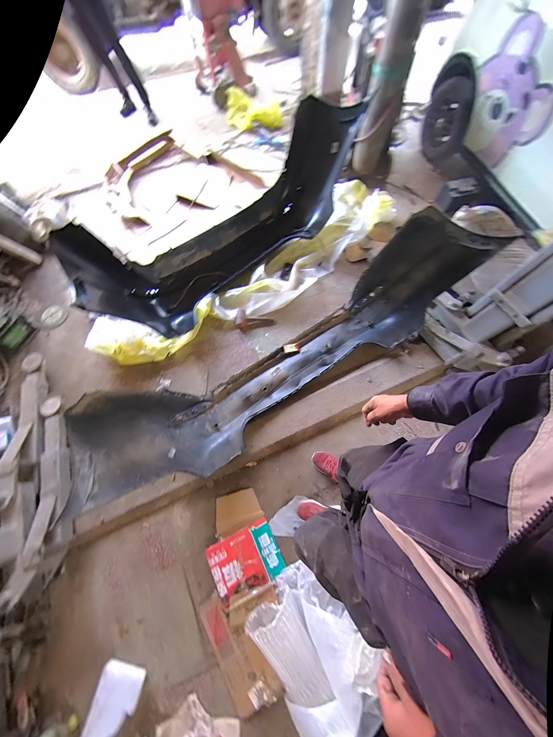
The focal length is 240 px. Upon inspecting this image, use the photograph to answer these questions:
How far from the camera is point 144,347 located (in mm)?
1635

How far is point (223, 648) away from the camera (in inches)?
43.97

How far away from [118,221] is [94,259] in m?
1.287

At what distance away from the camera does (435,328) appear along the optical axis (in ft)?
4.873

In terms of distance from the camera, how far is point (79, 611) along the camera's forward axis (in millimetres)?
1188

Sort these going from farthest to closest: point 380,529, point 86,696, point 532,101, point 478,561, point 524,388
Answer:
1. point 532,101
2. point 86,696
3. point 380,529
4. point 524,388
5. point 478,561

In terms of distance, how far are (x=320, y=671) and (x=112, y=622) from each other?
3.283ft

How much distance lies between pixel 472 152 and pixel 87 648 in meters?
3.838

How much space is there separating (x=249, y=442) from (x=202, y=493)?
37.5 centimetres

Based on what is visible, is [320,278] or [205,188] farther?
[205,188]

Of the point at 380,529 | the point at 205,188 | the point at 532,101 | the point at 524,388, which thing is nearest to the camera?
the point at 524,388

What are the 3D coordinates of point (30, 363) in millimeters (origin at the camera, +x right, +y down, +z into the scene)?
(-1572, -33, 1540)

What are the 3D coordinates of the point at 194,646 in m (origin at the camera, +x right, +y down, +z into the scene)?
(-0.384, 1.304, 1.129)

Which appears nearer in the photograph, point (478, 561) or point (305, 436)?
point (478, 561)

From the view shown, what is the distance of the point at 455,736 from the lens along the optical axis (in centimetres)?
16.7

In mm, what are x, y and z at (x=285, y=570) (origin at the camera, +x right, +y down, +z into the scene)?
(42, 1009, 1203)

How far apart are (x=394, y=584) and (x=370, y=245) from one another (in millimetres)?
2026

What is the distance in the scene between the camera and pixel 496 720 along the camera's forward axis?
14.9 centimetres

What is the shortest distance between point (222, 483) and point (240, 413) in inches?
15.88

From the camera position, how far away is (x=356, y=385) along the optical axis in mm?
1509

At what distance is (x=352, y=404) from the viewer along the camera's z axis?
1.470m

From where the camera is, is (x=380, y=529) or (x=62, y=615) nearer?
(x=380, y=529)

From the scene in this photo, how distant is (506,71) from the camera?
4.635 feet
